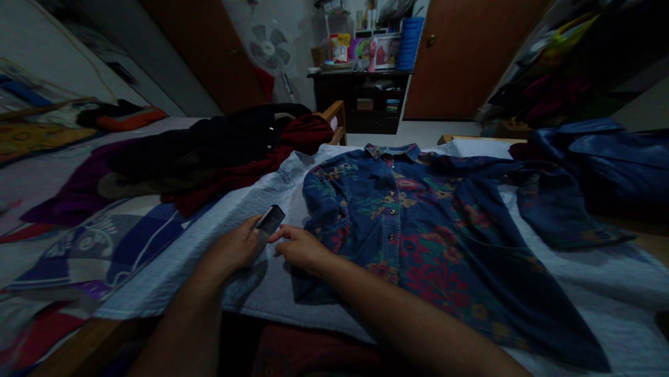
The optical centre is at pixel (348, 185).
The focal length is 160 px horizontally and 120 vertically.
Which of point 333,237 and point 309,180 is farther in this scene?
point 309,180

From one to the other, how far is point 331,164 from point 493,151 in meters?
0.555

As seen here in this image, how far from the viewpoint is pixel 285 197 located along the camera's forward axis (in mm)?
468

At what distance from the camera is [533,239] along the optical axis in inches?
11.87

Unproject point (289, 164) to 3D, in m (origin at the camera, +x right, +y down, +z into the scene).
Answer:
(-0.170, -0.082, 0.468)

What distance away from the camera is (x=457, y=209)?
0.412 metres

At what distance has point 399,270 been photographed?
1.022 ft

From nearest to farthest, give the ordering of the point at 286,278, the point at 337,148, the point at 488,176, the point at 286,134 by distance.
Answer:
1. the point at 286,278
2. the point at 488,176
3. the point at 286,134
4. the point at 337,148

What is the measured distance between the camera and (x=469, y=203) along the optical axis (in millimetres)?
397

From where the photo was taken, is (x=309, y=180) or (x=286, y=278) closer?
(x=286, y=278)

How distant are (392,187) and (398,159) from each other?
0.208 meters

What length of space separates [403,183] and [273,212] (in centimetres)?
36.7

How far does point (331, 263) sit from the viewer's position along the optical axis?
237 mm

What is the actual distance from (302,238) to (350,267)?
0.098 m

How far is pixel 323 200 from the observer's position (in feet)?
1.172

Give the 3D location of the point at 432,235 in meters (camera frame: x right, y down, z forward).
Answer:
(0.193, 0.149, 0.371)

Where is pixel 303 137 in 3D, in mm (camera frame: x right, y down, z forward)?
(-133, -191, 484)

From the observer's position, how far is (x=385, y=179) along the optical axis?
476 mm

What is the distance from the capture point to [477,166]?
425 millimetres

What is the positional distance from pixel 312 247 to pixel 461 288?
0.280 metres

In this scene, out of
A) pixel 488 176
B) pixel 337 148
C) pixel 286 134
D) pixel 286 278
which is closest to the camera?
pixel 286 278

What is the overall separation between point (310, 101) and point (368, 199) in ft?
8.610

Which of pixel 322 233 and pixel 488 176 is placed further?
pixel 488 176
